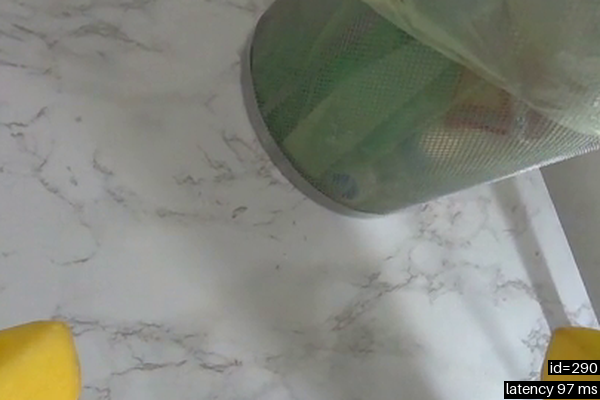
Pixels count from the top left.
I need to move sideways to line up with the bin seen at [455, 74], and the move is 8 centimetres to the right.
